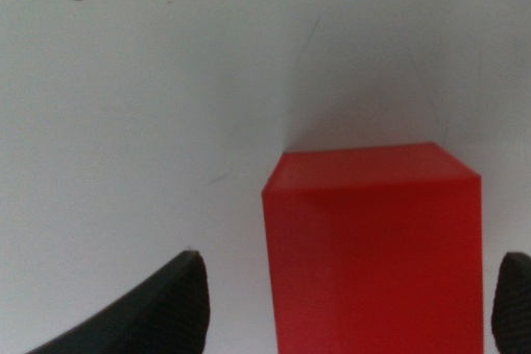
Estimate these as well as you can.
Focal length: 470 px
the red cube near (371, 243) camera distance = 11 cm
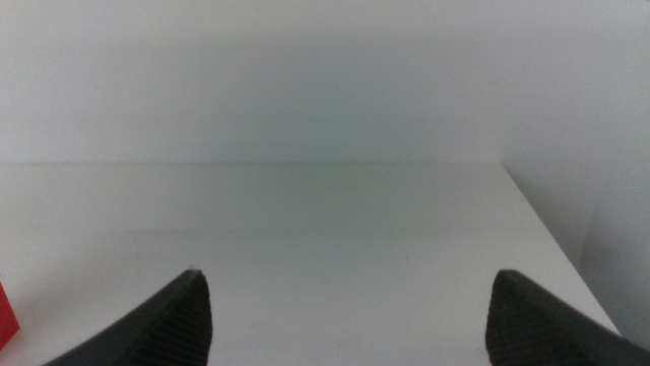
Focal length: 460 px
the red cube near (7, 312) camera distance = 36 cm
